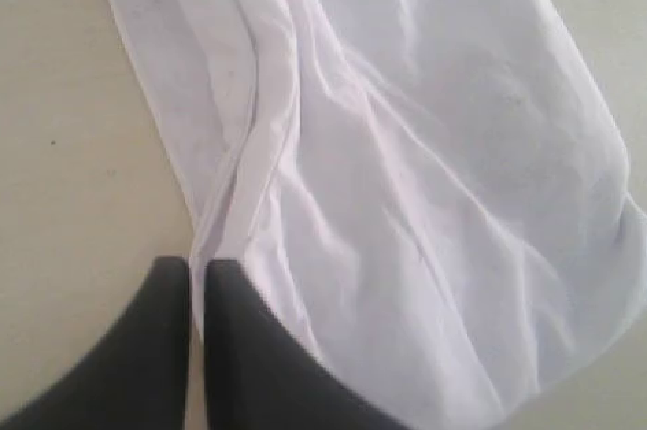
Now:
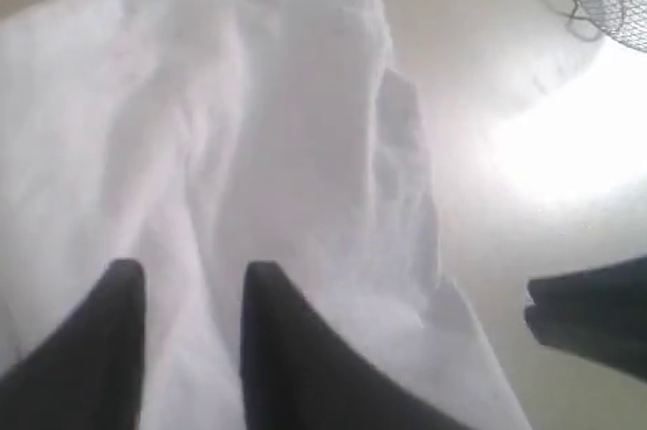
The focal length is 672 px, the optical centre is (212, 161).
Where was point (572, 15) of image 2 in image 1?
out of view
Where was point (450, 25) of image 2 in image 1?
out of view
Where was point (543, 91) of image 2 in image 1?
out of view
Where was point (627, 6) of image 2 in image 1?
out of view
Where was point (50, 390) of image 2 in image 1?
on the gripper
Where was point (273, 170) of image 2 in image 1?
out of view
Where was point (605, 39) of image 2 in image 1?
out of view
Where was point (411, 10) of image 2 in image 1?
out of view
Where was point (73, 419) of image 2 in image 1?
on the gripper
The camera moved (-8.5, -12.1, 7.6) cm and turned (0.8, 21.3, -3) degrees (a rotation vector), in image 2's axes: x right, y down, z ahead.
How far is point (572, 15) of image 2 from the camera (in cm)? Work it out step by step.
Same point in image 1: out of view, so can't triangulate
Depth by eye ≈ 50.6 cm
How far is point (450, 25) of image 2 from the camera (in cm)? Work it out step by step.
Same point in image 1: out of view, so can't triangulate
Depth by eye ≈ 40.2 cm
